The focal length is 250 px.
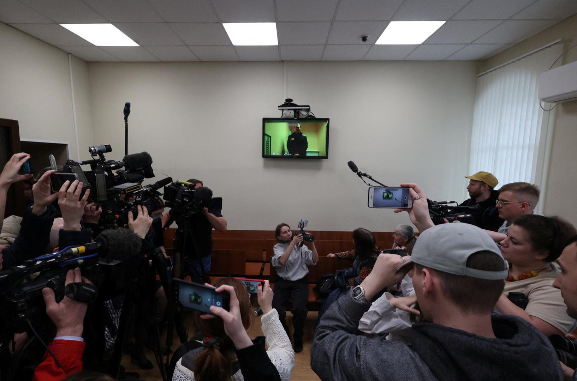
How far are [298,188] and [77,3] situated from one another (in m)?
3.37

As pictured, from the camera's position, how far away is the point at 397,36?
10.3ft

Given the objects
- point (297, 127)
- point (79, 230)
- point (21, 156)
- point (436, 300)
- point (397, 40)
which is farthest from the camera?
point (297, 127)

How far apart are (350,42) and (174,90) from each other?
279cm

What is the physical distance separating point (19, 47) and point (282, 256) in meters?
3.93

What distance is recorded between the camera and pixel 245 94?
4.08 meters

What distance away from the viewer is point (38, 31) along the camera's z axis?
3.02 meters

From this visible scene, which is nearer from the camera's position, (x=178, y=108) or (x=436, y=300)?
(x=436, y=300)

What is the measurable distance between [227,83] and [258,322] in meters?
3.47

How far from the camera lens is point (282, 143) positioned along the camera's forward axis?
4.09 metres

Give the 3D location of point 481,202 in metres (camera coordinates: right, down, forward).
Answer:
(2.02, 0.13, 2.66)

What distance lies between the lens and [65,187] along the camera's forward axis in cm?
113

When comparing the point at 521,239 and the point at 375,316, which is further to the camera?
the point at 521,239

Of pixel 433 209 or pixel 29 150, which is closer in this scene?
pixel 433 209

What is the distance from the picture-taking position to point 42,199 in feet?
4.06

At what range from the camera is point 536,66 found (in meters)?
2.96

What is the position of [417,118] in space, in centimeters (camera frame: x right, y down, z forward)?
(204, -115, 403)

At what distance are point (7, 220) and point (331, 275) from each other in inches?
102

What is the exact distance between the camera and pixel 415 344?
2.09 ft

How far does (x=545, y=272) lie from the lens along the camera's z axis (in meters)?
1.22

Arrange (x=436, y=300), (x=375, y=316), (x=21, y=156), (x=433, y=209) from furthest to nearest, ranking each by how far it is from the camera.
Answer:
(x=433, y=209)
(x=21, y=156)
(x=375, y=316)
(x=436, y=300)

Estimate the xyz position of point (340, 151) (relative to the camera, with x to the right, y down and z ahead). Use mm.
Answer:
(848, -636, 4141)

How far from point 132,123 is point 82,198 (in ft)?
11.7
